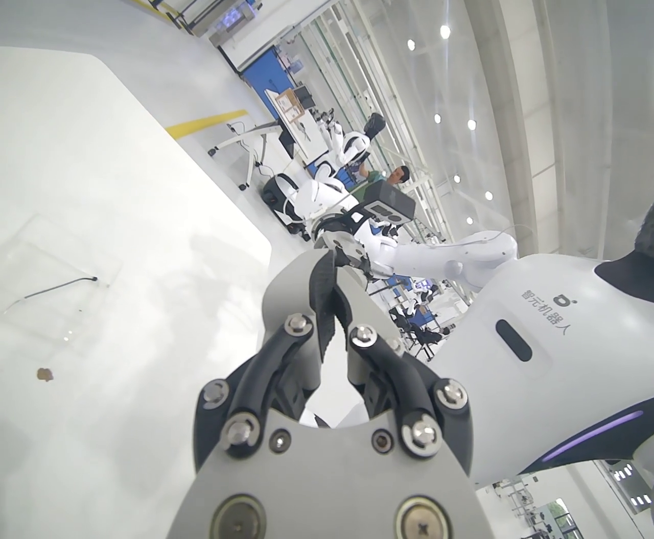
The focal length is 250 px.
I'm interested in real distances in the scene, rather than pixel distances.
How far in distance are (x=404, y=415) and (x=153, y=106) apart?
2538mm

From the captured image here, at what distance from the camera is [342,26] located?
13.927 ft

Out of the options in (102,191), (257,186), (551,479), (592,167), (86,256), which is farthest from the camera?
(551,479)

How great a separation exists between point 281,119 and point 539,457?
2347mm

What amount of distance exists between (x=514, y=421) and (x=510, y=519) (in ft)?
18.83

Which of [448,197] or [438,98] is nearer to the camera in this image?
[438,98]

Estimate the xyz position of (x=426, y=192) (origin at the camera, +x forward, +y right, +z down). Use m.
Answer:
(5.694, 2.190, -1.804)

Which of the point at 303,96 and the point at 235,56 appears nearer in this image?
the point at 303,96

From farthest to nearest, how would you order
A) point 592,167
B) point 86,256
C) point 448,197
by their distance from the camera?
1. point 448,197
2. point 592,167
3. point 86,256

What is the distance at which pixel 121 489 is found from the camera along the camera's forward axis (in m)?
0.20

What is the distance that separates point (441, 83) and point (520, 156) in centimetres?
192.9

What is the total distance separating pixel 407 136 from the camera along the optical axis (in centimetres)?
534.6

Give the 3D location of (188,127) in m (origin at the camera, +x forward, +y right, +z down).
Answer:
(2.084, -1.275, -1.253)

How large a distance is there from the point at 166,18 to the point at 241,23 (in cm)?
154.0

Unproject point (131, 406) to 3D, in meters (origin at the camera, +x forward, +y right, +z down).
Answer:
(0.247, -0.215, 0.147)

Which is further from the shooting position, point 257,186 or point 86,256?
point 257,186

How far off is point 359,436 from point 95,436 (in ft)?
0.97

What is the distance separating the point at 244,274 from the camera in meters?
0.56

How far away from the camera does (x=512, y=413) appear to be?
31.0 cm

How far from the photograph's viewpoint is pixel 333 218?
1.230ft

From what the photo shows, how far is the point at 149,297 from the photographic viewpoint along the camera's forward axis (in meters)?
0.33

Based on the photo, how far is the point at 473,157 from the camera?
487.6cm

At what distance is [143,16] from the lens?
2292 mm
